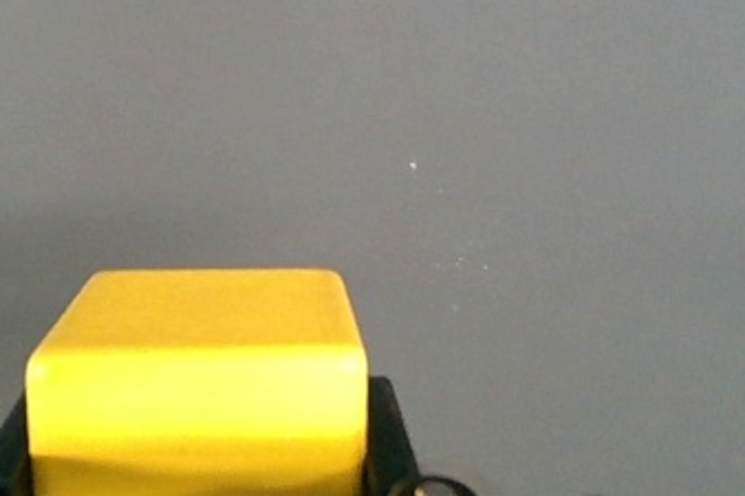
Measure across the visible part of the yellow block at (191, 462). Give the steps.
True size: about 4.8 cm
Edge pixels: (31, 462), (364, 462)
Size in pixels = 364 - 31 = 333 px
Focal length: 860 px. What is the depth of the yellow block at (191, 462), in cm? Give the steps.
Distance from the camera = focal length * true size / size in pixels = 860 * 4.8 / 333 = 12.4 cm
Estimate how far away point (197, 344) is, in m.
0.12
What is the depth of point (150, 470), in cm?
12.1
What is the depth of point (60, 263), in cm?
56.6
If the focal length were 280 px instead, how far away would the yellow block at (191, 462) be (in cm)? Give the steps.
Distance from the camera = focal length * true size / size in pixels = 280 * 4.8 / 333 = 4.0 cm
